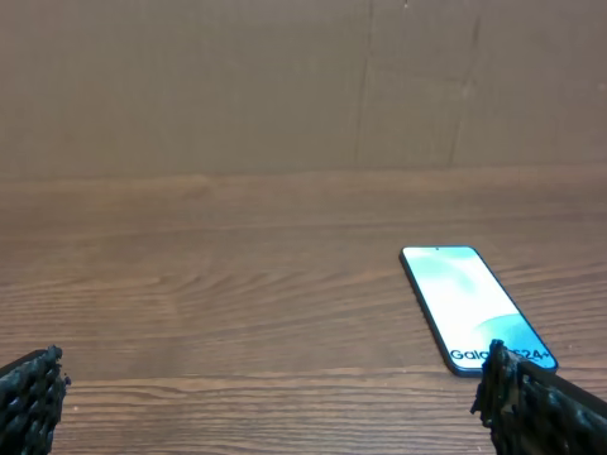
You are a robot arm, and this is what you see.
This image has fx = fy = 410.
the phone distance along gripper axis:
0.199 m
end effector lateral offset to the phone:
Right: 0.176 m
